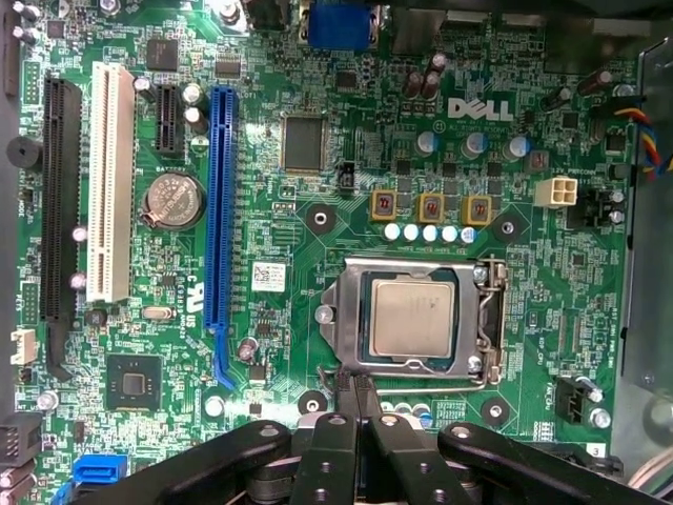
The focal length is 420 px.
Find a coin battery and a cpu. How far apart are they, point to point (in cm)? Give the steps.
Coin battery: at (170, 201), depth ≈ 15.8 cm
Cpu: at (410, 319), depth ≈ 16.2 cm
Offset in the image plane ≈ 10.2 cm
Depth offset = 16.2 - 15.8 = 0.4 cm
Straight-line distance = sqrt(offset in the image plane^2 + depth offset^2) = sqrt(10.2^2 + 0.4^2) = 10.2 cm
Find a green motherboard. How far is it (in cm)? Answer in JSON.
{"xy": [317, 158], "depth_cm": 16.3}
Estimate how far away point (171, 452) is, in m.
0.168
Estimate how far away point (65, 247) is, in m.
0.154
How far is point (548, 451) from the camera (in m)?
0.165
